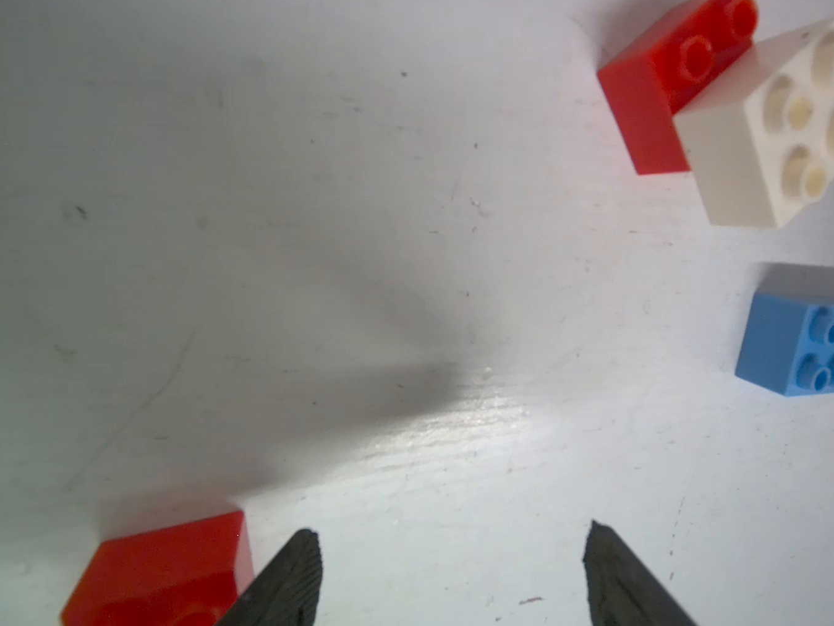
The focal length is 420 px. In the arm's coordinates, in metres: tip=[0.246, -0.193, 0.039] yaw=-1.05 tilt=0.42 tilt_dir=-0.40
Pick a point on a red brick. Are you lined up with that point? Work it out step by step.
Red brick: pixel (158, 578)
Where the gripper would land: (421, 470)
Offset right in the picture: about -0.063 m
Offset up in the picture: about -0.002 m
Picture right, in the arm's axes = (cos(yaw), sin(yaw)) = (cos(-1.05), sin(-1.05)) = (0.498, -0.867)
Picture up, in the arm's axes = (-sin(yaw), cos(yaw)) = (0.867, 0.498)
Move = offset right * picture right + offset up * picture up = -0.063 * (0.498, -0.867) + (-0.002) * (0.867, 0.498) = (-0.033, 0.054) m
Goal = tip + move = (0.246, -0.193) + (-0.033, 0.054) = (0.213, -0.139) m
Distance to move = sqrt((-0.033)^2 + 0.054^2) = 0.063 m
Lined up (within 0.02 m)? 0.063 >= 0.02, so no
